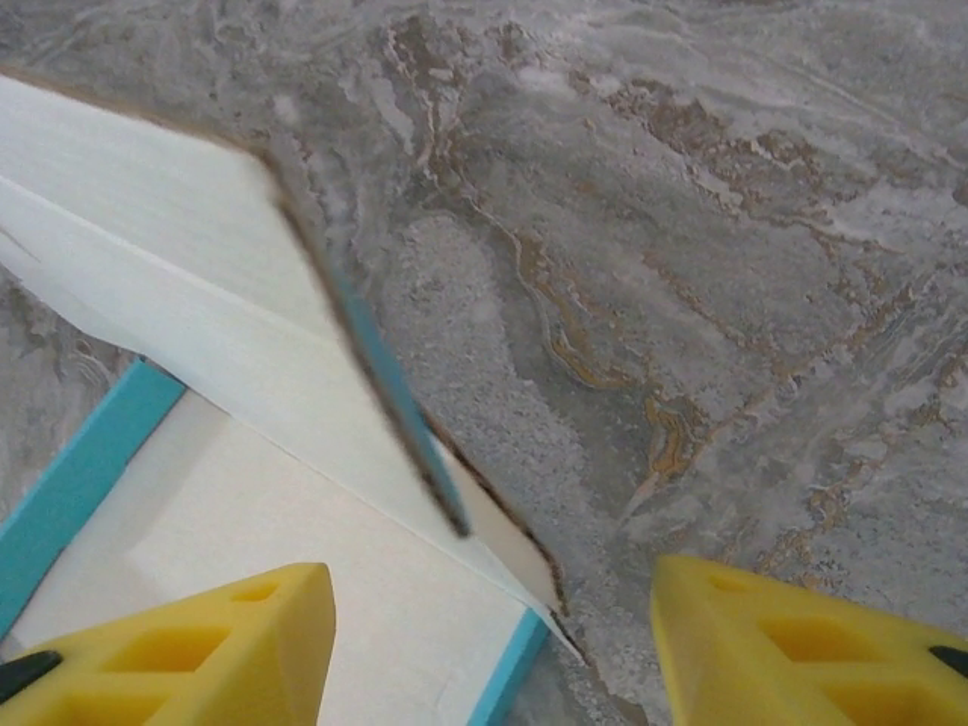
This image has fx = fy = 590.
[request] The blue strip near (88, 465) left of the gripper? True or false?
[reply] true
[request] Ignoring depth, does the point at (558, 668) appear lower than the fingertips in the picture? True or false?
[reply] True.
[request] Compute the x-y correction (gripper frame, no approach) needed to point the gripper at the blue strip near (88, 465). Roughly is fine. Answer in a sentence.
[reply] The in-plane displacement from the gripper axis to the blue strip near (88, 465) amounts to 0.17 meters left and 0.07 meters down.
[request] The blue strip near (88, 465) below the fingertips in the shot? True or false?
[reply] False.
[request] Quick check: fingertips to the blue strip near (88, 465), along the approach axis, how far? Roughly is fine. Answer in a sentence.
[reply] The blue strip near (88, 465) lies ahead of the gripper tips, along the gripper axis, by 0.14 meters.
